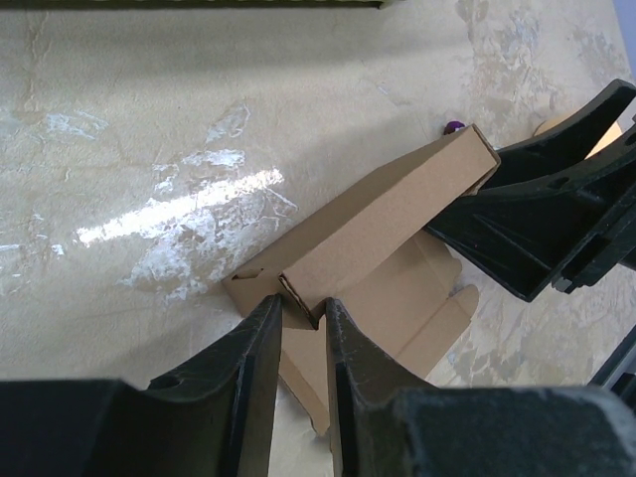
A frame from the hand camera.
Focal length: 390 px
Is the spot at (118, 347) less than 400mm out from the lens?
yes
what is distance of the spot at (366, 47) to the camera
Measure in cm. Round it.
Somewhere near 27cm.
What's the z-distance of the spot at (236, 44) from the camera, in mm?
Around 220mm.
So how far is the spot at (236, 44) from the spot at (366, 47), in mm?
Around 96mm, point to point.
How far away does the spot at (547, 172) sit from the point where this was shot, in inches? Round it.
Estimated at 9in.
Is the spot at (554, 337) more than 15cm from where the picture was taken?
yes
